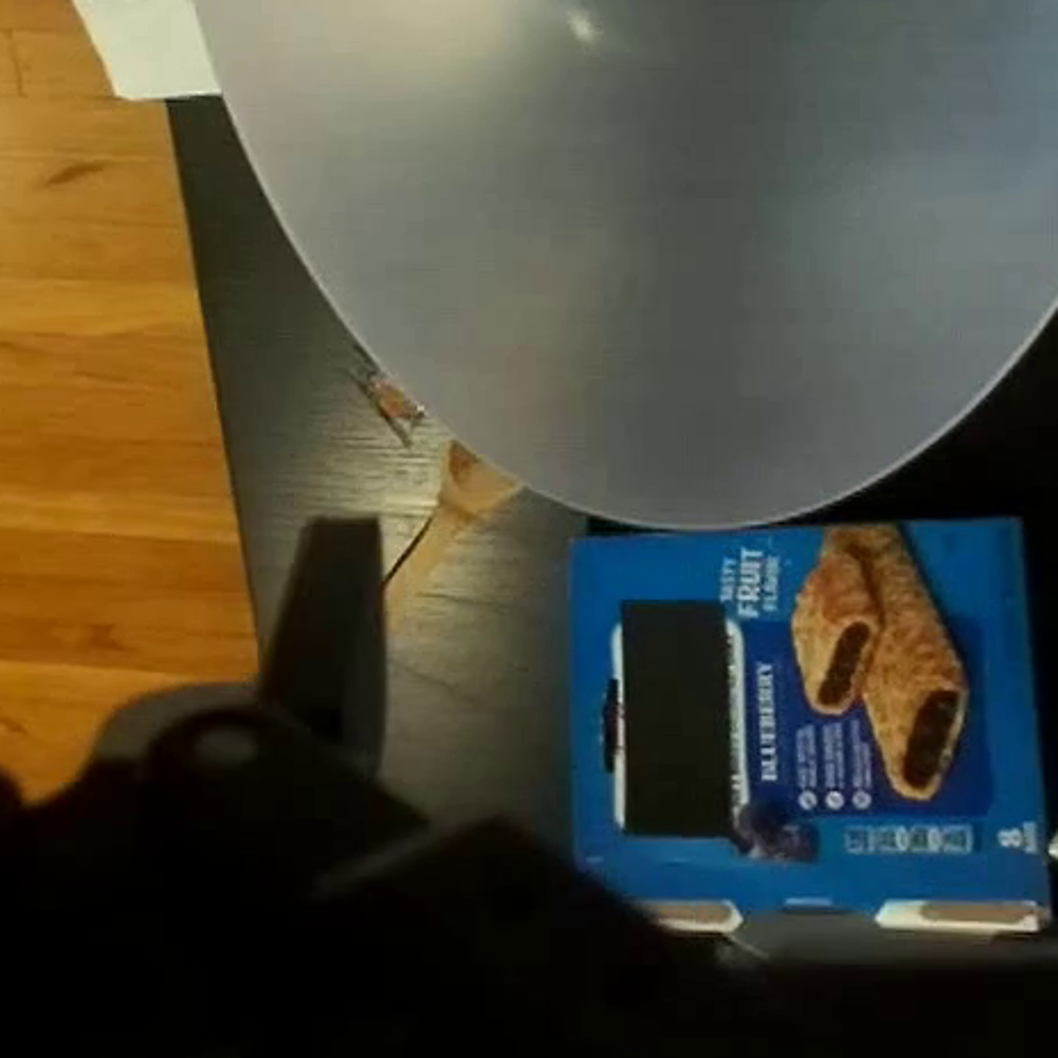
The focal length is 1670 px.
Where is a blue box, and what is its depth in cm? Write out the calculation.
Location: (792, 650)
Edge pixels: (571, 742), (1034, 724)
Size in the image = √((1034 − 571)² + (742 − 724)²) = 463 px
Actual size ≈ 19.7 cm
Distance from the camera = focal length × actual size / size in the image = 1670 × 19.7 / 463 = 71.1 cm
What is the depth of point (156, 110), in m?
1.54
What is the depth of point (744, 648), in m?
0.73
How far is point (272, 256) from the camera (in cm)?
72.8
